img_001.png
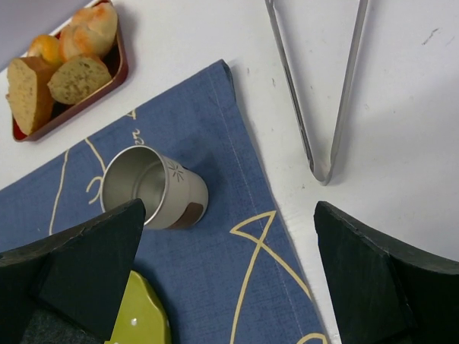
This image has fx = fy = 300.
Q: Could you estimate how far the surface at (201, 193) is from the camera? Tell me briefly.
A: About 31 cm.
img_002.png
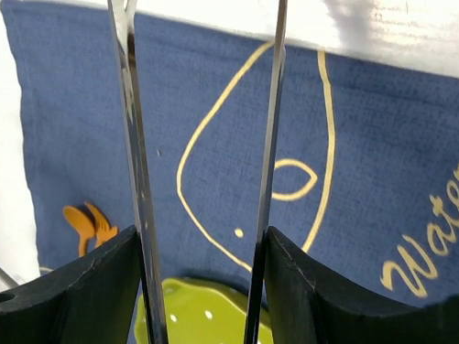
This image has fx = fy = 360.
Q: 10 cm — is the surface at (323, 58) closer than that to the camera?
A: no
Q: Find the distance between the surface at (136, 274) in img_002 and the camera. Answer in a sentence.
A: That's 13 cm.
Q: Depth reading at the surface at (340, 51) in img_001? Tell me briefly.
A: Somewhere near 30 cm.
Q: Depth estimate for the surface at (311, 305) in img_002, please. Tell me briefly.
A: About 7 cm from the camera.
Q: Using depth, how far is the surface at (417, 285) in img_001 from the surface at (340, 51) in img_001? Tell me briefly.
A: ~29 cm
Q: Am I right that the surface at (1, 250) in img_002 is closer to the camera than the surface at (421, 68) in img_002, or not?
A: no
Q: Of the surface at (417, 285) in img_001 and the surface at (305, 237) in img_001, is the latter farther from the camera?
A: yes
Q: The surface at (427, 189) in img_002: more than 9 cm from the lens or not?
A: yes
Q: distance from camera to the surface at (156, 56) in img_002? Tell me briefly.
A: 26 cm, roughly.
